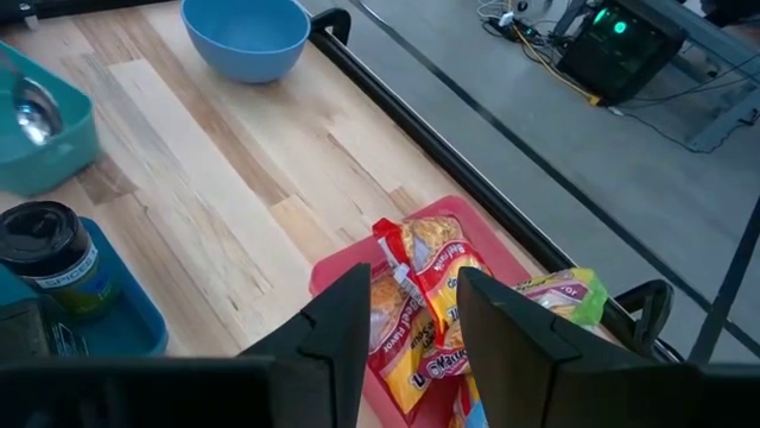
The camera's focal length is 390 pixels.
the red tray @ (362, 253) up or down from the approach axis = down
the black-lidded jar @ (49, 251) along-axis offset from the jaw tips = 113 mm
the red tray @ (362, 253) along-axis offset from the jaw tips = 212 mm
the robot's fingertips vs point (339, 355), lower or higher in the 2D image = higher
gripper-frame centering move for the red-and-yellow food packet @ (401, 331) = 7 mm right / 147 mm down
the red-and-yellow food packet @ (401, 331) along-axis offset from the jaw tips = 170 mm
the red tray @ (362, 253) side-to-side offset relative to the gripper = 26 mm left
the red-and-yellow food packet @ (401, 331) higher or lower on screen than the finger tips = lower
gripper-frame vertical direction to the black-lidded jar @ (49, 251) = down
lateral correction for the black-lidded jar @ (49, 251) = 211 mm left
